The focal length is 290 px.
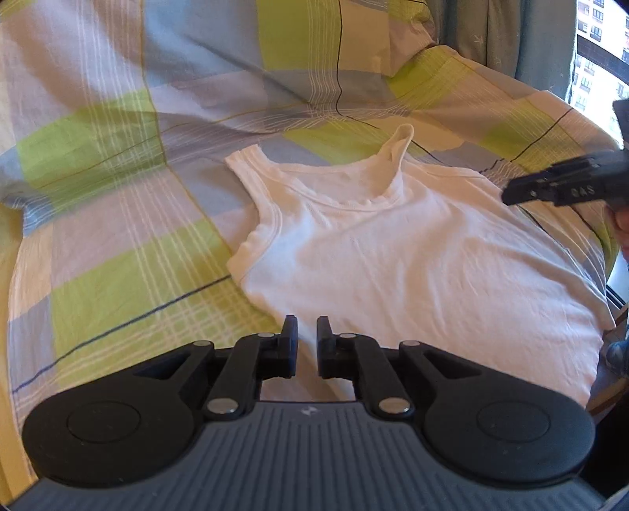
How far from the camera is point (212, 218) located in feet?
0.85

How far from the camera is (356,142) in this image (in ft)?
1.34

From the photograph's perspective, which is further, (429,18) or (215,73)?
(429,18)

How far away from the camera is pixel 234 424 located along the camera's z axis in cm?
5.5

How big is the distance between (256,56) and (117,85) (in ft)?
0.62

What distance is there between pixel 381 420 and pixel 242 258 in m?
0.17

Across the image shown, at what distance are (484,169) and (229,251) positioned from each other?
1.326 feet

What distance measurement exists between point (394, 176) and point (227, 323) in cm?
24.8

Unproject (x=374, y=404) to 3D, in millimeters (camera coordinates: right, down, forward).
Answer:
(15, 36, 61)

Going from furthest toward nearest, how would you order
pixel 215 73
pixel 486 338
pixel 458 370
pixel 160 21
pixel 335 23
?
1. pixel 335 23
2. pixel 215 73
3. pixel 160 21
4. pixel 486 338
5. pixel 458 370

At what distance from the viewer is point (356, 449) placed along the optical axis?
48mm

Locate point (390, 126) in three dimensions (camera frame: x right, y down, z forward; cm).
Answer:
(14.7, -22.4, 47.8)

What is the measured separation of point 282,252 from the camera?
0.22 meters

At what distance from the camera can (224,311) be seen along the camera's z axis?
0.19m

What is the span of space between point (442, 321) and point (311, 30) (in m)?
0.44

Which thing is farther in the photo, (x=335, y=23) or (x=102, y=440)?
(x=335, y=23)

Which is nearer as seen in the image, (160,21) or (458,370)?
(458,370)

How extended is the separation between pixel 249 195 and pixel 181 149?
0.13 meters

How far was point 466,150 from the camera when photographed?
441mm

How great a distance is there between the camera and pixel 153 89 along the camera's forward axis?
0.834ft

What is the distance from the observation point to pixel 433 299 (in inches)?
8.16

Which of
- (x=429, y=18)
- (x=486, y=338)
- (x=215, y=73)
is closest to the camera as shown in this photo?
(x=486, y=338)

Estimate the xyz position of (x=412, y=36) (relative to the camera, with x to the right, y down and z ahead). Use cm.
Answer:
(23.1, -47.7, 49.3)
